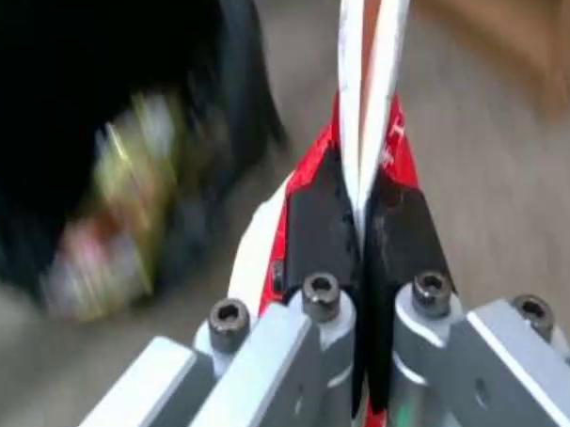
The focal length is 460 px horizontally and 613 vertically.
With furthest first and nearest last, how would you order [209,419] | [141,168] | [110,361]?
[110,361]
[141,168]
[209,419]

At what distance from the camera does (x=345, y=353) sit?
9.0cm

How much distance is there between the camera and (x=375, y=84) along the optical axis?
106 millimetres

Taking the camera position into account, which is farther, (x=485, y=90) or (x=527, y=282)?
(x=485, y=90)

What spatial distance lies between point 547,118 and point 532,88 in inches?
1.54

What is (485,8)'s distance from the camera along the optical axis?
643 millimetres

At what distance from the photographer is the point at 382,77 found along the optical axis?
10.6 cm

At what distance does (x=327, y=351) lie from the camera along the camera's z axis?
0.282ft

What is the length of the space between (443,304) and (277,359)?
35 mm

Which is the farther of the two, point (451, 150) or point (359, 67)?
point (451, 150)

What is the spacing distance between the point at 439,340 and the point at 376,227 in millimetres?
28

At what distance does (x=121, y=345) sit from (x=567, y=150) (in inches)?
23.15

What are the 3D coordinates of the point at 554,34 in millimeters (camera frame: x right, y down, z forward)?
(341, -170, 548)

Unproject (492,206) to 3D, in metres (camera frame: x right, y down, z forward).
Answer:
(0.256, -0.007, 0.549)

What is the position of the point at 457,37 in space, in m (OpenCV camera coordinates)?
(0.281, -0.216, 0.716)

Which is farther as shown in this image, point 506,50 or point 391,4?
point 506,50

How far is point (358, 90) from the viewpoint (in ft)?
0.350

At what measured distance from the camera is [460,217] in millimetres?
551

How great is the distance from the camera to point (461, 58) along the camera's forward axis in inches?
27.44

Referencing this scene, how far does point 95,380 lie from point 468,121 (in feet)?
1.779

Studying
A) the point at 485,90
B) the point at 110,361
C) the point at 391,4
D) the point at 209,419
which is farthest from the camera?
the point at 485,90

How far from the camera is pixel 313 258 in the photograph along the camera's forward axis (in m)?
0.099
